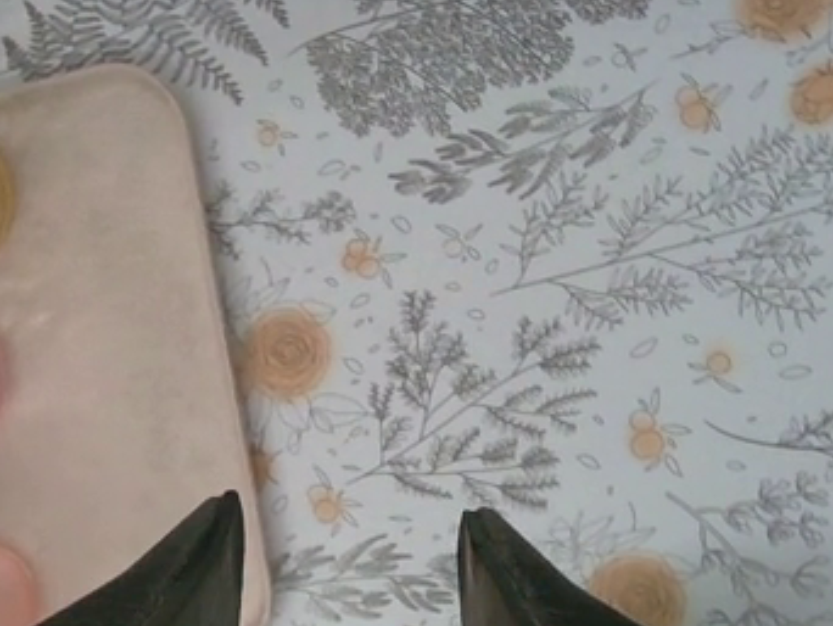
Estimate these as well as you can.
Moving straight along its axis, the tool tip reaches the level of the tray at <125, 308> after 22.8 cm.
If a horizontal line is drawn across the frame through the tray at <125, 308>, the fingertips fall below it.
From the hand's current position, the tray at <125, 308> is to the left.
